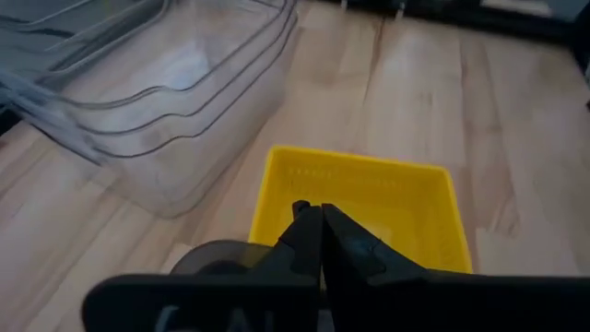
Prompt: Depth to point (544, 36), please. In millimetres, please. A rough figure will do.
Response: 517

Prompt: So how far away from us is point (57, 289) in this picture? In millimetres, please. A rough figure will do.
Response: 237

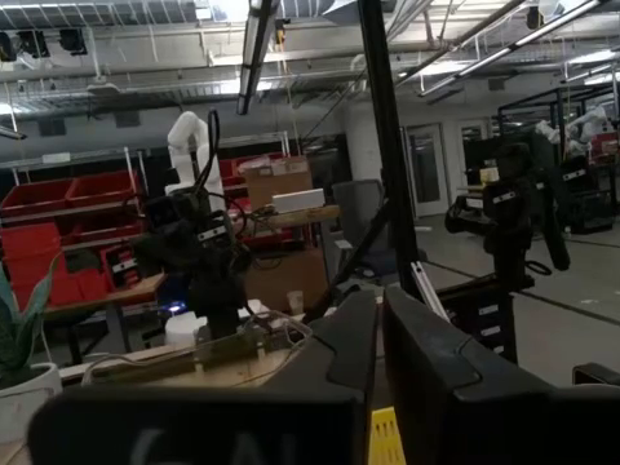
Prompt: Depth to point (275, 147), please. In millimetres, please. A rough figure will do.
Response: 4989

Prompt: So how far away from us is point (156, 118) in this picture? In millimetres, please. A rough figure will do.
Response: 4775

